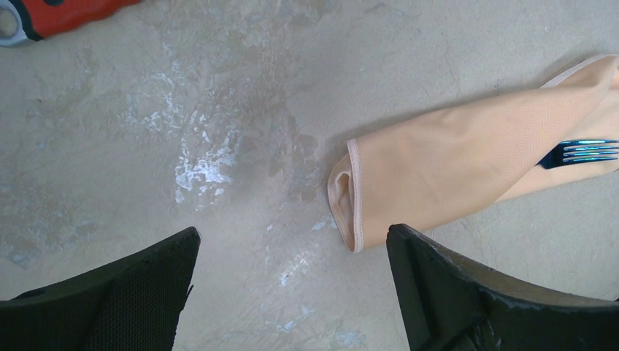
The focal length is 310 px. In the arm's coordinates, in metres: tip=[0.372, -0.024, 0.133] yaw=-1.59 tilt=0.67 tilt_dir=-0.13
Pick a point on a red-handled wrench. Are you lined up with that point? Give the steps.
Red-handled wrench: pixel (46, 17)
Going straight down, the gripper lands at: (291, 184)
Error right in the picture ~ -0.165 m
Error up in the picture ~ 0.120 m
Picture right, in the arm's axes = (cos(yaw), sin(yaw)) = (cos(-1.59), sin(-1.59)) = (-0.019, -1.000)
Picture up, in the arm's axes = (-sin(yaw), cos(yaw)) = (1.000, -0.019)
Move = error right * picture right + error up * picture up = -0.165 * (-0.019, -1.000) + 0.120 * (1.000, -0.019) = (0.123, 0.163) m
Goal = tip + move = (0.372, -0.024) + (0.123, 0.163) = (0.495, 0.139) m
Length of the move = sqrt(0.123**2 + 0.163**2) = 0.204 m
Lined up (within 0.02 m)? 0.204 >= 0.02, so no
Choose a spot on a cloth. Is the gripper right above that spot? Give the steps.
Cloth: pixel (428, 170)
Going straight down, the gripper lands at: (291, 184)
Error right in the picture ~ 0.111 m
Error up in the picture ~ 0.014 m
Picture right, in the arm's axes = (cos(yaw), sin(yaw)) = (cos(-1.59), sin(-1.59)) = (-0.019, -1.000)
Picture up, in the arm's axes = (-sin(yaw), cos(yaw)) = (1.000, -0.019)
Move = error right * picture right + error up * picture up = 0.111 * (-0.019, -1.000) + 0.014 * (1.000, -0.019) = (0.012, -0.111) m
Goal = tip + move = (0.372, -0.024) + (0.012, -0.111) = (0.384, -0.135) m
Length of the move = sqrt(0.012**2 + (-0.111)**2) = 0.112 m
Lined up (within 0.02 m)? 0.112 >= 0.02, so no
